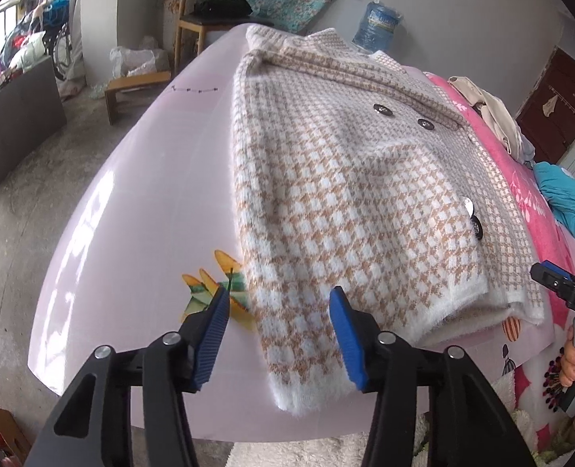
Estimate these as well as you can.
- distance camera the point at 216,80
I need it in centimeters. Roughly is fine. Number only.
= 23
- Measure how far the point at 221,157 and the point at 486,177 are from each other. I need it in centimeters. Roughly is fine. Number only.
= 41
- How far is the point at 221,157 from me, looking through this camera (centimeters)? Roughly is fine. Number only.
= 17
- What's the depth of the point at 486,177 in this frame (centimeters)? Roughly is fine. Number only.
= 30
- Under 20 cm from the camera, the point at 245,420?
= yes
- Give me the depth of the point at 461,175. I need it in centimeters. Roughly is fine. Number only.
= 24
